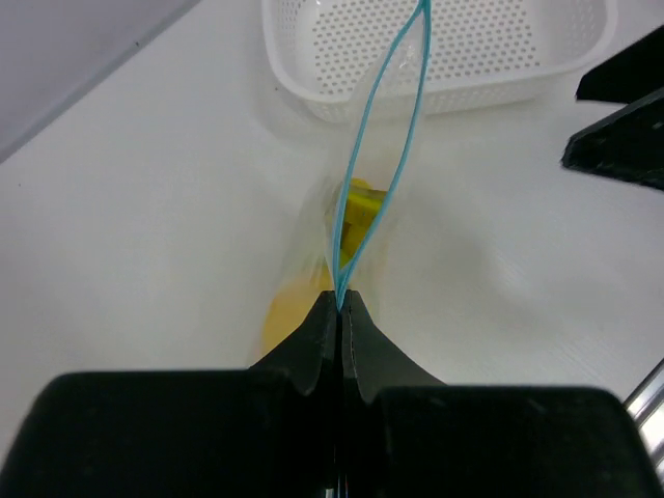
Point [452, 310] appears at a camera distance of 17 inches.
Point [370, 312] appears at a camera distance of 17 inches.
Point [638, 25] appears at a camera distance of 19 inches.
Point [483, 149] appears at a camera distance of 18 inches.
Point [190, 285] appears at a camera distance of 18 inches.
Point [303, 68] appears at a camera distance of 20 inches.
